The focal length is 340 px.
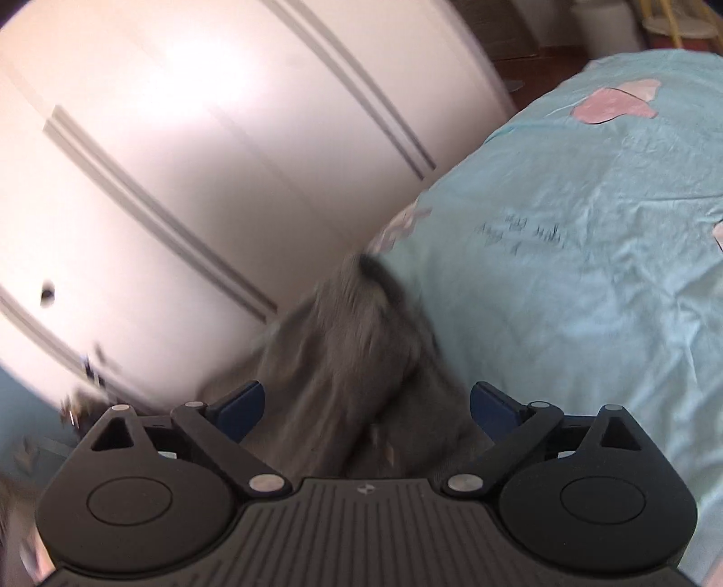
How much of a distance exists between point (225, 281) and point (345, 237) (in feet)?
1.526

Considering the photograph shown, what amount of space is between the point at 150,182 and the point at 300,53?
642 mm

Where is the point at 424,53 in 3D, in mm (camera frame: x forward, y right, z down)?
(933, 202, -901)

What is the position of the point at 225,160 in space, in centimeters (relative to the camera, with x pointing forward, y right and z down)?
(94.9, -45.8, -47.6)

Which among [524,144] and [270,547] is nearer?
[270,547]

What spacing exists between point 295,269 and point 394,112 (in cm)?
66.9

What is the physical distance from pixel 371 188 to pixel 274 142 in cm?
37.4

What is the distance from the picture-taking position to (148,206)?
92.5cm

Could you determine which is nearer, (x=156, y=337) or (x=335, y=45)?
(x=335, y=45)

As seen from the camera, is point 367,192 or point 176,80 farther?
point 367,192

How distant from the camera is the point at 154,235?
97.8 centimetres

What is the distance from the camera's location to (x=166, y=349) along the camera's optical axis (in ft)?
3.914

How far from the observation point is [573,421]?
79mm

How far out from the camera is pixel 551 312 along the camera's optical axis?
20.9cm

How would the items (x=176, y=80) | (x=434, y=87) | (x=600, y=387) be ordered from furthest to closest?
(x=434, y=87), (x=176, y=80), (x=600, y=387)

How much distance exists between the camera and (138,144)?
0.816 m

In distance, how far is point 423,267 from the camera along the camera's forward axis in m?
0.338

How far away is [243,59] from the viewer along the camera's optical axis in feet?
2.620

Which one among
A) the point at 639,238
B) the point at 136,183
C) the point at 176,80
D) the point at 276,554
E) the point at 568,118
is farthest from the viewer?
the point at 136,183

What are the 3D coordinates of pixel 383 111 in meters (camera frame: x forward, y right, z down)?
(1.012, 0.055, -0.670)

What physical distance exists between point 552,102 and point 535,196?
0.217 metres

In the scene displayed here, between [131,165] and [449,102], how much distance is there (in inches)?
44.79

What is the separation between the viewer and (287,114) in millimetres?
936
